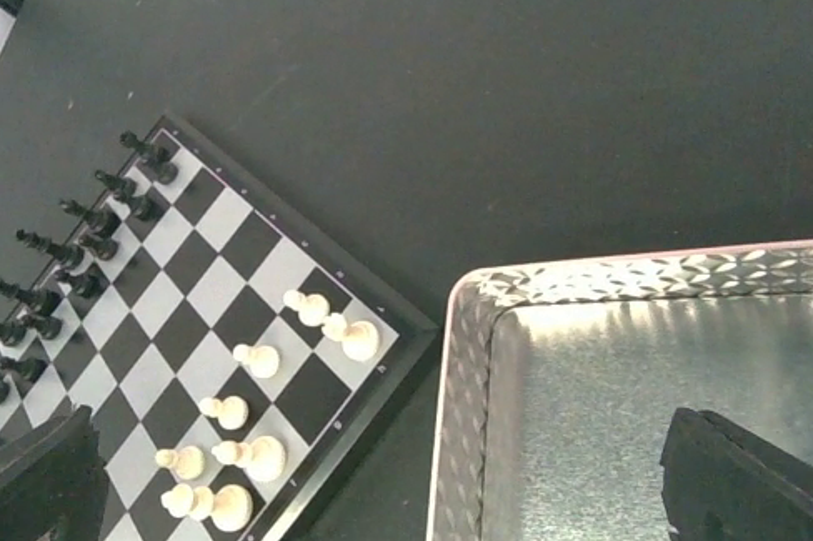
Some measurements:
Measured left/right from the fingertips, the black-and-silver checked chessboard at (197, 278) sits 4.0 inches left.
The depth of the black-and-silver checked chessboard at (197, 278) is 14.7 inches.
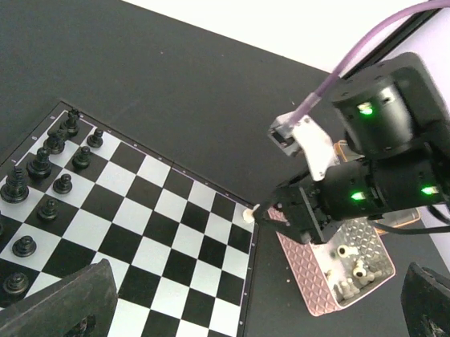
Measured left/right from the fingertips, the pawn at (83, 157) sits 6.9 inches left.
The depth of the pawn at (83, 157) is 12.1 inches.
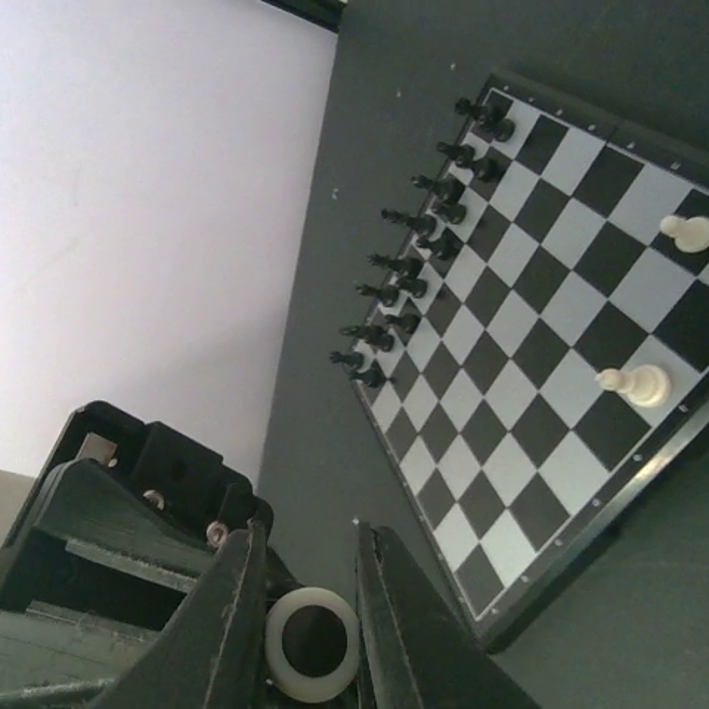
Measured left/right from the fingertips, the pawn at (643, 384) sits 6.0 inches right.
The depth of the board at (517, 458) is 13.2 inches.
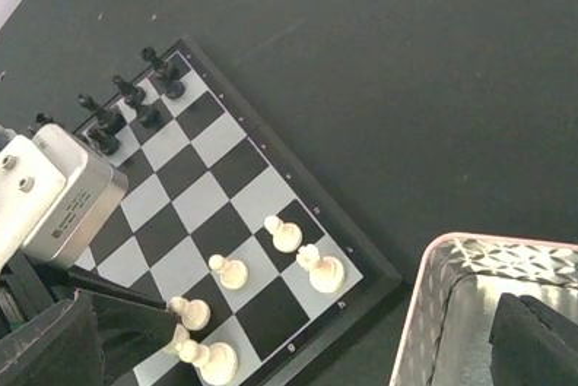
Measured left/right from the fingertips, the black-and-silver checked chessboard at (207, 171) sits 2.1 inches left.
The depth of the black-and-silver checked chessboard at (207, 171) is 14.3 inches.
